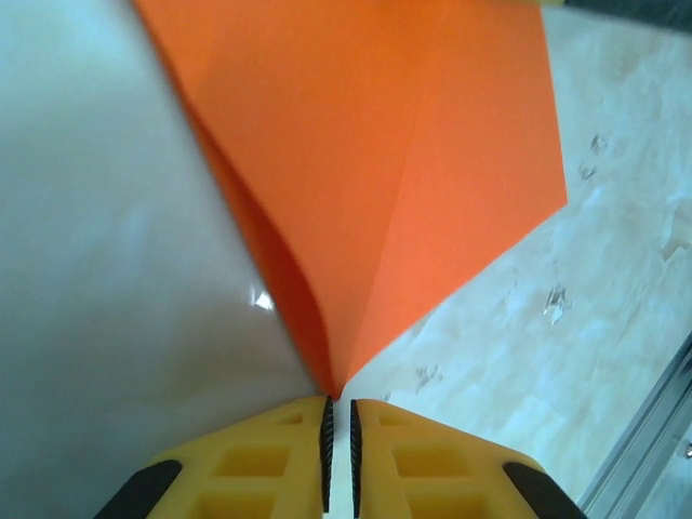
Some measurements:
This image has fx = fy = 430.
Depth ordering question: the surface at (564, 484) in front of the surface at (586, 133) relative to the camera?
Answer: No
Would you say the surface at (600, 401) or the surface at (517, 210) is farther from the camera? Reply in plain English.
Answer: The surface at (600, 401) is the more distant one.
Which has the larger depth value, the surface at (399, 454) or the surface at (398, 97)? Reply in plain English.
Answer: The surface at (398, 97) is the more distant one.
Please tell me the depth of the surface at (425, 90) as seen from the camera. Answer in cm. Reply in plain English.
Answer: Roughly 9.4 centimetres from the viewpoint.
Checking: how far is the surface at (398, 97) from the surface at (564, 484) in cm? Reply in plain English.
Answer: Close to 17.4 centimetres.
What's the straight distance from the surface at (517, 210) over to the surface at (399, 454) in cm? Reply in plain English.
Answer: Looks like 8.3 centimetres.
